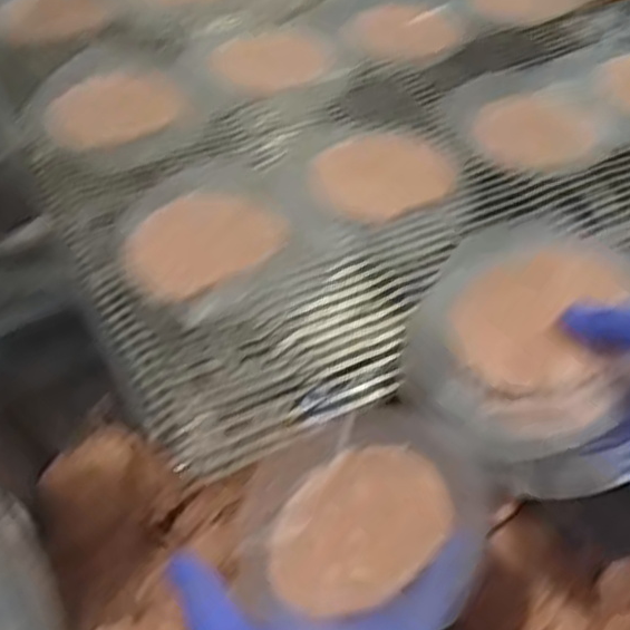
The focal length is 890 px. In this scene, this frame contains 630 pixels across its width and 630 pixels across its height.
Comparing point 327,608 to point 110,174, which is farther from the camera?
point 110,174

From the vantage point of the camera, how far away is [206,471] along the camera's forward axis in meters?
0.427

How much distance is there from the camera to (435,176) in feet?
1.794

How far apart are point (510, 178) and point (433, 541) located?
250 millimetres

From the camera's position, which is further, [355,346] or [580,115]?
[580,115]

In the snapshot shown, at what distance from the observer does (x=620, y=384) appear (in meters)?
0.390

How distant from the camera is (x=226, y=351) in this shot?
47.1 centimetres

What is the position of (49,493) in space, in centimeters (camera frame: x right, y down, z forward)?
(-21.7, 14.5, 76.3)

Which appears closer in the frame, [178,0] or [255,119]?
[255,119]

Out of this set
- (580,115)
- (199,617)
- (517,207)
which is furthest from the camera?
(580,115)

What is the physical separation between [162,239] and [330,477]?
0.167 meters

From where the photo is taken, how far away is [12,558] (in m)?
0.570

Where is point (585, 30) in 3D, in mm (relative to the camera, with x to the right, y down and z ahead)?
(212, -222, 674)

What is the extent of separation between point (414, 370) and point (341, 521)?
0.080m

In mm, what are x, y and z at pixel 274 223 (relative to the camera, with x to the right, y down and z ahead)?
(-23, -53, 519)

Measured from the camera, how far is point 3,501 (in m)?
0.592

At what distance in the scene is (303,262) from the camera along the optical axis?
1.642 feet

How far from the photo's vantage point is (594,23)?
2.222ft

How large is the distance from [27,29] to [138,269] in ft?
1.100

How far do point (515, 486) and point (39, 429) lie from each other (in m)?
0.484

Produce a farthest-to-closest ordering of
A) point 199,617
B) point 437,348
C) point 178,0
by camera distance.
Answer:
1. point 178,0
2. point 437,348
3. point 199,617

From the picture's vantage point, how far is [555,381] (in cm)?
40.7

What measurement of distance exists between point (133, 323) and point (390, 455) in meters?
0.155
